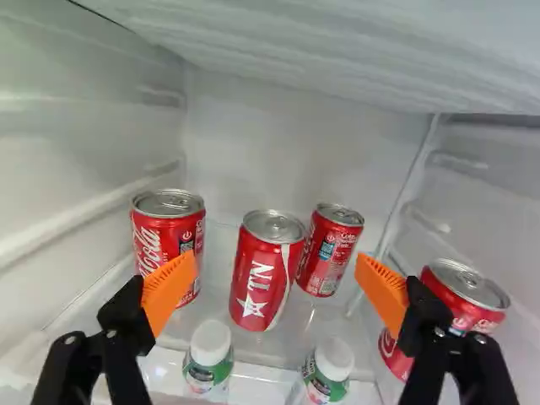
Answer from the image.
closest between the red can at column 260, row 283 and the spot at column 432, row 39 = The spot at column 432, row 39
measured depth of the spot at column 83, row 111 = 15 centimetres
the spot at column 218, row 274 distance to camera = 40 centimetres
